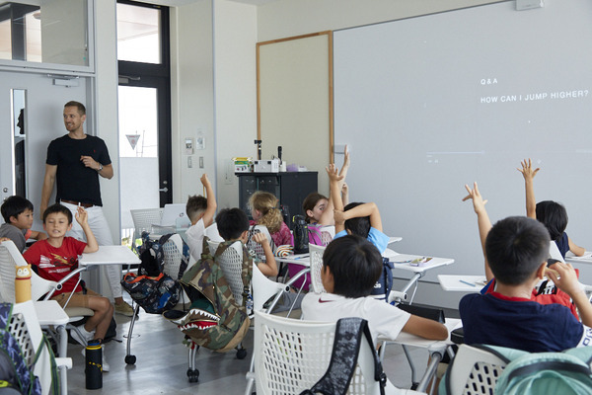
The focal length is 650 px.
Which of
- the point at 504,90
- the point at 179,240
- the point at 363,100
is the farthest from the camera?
the point at 363,100

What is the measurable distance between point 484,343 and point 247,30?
6.75 m

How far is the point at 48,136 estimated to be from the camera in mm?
6434

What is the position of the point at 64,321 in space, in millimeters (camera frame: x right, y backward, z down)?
(-984, -2785, 527)

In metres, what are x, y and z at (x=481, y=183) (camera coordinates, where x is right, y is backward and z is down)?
(1.72, -6.10, -0.13)

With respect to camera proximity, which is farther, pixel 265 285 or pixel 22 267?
pixel 265 285

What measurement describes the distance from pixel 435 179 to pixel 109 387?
3.71 metres

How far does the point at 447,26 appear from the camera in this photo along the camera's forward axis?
20.6ft

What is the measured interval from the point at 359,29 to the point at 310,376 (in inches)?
217

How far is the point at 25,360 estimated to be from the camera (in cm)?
223

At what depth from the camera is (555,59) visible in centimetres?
560

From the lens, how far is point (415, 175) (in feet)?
21.6

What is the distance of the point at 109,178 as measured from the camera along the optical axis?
20.7 feet

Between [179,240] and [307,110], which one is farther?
[307,110]

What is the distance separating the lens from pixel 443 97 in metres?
6.34

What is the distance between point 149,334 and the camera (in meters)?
5.42

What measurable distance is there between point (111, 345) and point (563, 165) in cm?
402

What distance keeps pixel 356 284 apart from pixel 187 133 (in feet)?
20.7

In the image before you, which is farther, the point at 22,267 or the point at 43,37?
the point at 43,37

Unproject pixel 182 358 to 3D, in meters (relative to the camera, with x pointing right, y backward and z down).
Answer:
(-0.82, -4.71, 1.16)

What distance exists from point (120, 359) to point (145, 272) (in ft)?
2.13

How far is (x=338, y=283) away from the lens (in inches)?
91.7

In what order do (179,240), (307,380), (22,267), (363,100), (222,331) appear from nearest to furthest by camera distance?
(307,380) < (22,267) < (222,331) < (179,240) < (363,100)
